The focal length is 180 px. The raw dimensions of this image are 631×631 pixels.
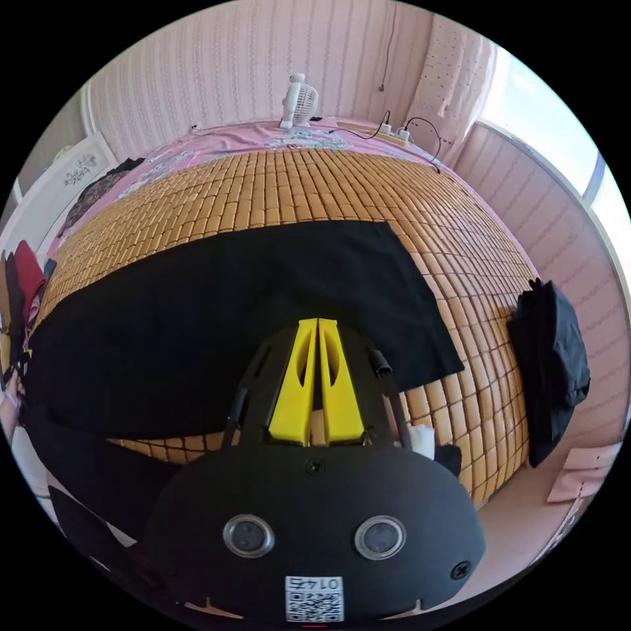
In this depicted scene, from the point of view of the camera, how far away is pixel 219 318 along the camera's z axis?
0.568ft

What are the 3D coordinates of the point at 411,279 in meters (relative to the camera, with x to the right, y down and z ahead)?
(0.120, -0.052, 0.212)

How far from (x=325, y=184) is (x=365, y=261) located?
0.704 ft

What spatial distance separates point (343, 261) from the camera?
214 millimetres

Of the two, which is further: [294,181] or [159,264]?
[294,181]

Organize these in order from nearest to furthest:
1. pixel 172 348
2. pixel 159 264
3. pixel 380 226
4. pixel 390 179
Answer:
1. pixel 172 348
2. pixel 159 264
3. pixel 380 226
4. pixel 390 179

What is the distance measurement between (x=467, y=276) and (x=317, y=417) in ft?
0.96

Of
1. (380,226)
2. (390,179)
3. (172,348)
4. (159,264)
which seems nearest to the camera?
(172,348)

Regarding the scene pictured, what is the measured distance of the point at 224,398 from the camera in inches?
5.62

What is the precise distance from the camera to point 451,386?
0.526 ft

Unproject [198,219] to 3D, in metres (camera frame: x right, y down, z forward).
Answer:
(-0.198, -0.169, 0.246)

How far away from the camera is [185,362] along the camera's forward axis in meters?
0.15

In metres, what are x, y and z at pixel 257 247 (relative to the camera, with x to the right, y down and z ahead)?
(-0.074, -0.091, 0.213)

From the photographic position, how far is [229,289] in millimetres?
185

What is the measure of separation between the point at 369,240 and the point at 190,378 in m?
0.27

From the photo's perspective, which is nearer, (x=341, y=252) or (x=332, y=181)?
(x=341, y=252)

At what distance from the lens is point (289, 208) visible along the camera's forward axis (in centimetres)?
26.0

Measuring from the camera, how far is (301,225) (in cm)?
24.0

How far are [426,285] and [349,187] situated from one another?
247 mm

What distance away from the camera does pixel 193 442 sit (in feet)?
0.41

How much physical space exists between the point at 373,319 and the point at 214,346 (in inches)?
6.31

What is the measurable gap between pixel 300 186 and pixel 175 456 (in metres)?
0.43

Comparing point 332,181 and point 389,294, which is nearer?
point 389,294
